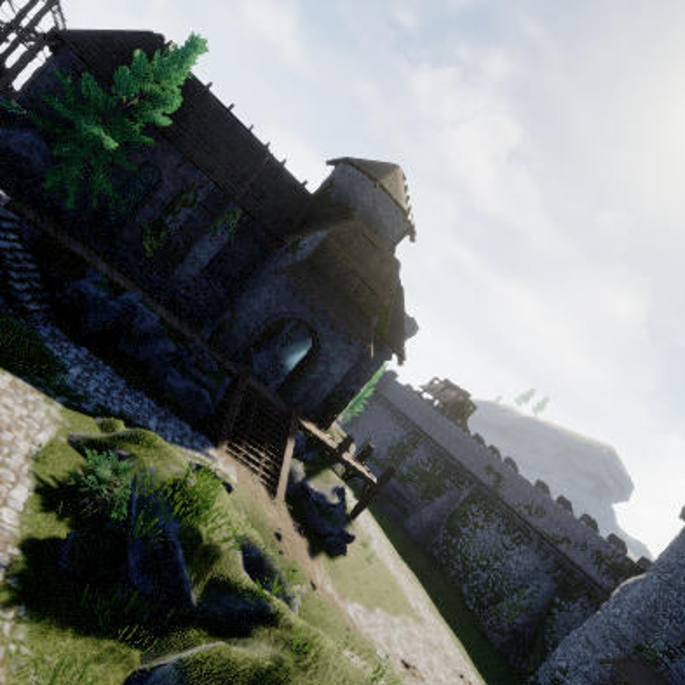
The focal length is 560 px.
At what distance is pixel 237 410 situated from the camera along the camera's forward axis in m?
22.5

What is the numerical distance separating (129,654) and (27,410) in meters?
7.02

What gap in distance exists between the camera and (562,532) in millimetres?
38690

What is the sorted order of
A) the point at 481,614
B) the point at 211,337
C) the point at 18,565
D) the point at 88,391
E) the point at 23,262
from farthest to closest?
the point at 481,614
the point at 211,337
the point at 23,262
the point at 88,391
the point at 18,565

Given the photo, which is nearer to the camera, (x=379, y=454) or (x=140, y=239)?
(x=140, y=239)

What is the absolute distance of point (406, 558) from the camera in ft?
127

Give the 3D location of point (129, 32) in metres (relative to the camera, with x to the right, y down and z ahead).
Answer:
(-9.40, -13.71, 26.05)

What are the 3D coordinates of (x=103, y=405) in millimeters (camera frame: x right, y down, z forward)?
(-6891, 1858, 16343)

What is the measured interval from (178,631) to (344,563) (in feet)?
63.6

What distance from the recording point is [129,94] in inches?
898

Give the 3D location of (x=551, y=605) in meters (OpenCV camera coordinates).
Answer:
(14.16, 17.82, 36.18)

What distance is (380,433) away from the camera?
65.6 m

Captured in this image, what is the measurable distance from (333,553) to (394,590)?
570 centimetres

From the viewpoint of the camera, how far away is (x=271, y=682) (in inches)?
283

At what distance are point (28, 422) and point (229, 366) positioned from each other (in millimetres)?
12663

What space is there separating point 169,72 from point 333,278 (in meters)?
10.7

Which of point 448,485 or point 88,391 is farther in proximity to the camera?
point 448,485

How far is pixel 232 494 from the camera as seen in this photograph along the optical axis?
17.1 m

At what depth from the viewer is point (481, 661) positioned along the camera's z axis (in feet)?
99.9

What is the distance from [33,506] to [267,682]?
4831 millimetres

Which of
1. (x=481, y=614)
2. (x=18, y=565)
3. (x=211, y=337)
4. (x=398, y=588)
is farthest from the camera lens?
(x=481, y=614)

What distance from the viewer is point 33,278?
753 inches

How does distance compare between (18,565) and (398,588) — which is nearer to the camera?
(18,565)
